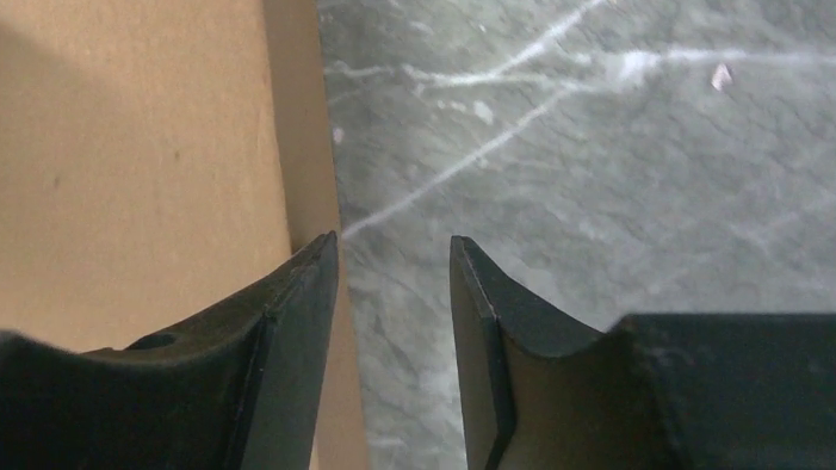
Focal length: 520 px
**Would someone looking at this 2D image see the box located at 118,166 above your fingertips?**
yes

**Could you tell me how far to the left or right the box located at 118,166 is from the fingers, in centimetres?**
8 centimeters left

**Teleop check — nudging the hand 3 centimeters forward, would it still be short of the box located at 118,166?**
no

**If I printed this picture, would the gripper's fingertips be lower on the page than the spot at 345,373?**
no

